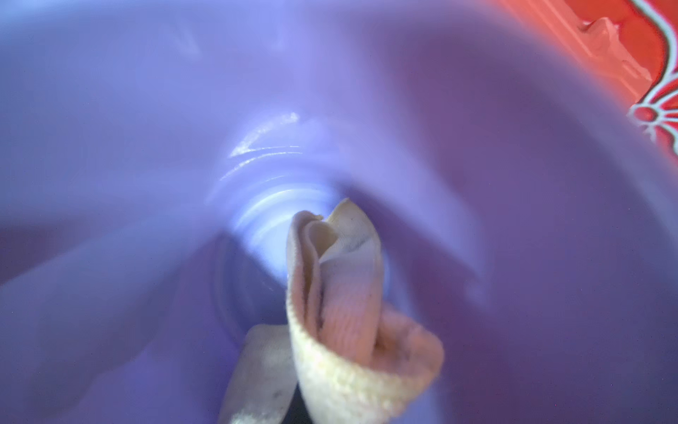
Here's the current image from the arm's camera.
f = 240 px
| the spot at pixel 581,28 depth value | 0.247 meters |
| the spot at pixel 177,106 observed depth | 0.057 meters |
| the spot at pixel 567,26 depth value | 0.244 meters |
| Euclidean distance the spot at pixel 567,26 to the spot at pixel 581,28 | 0.019 meters |
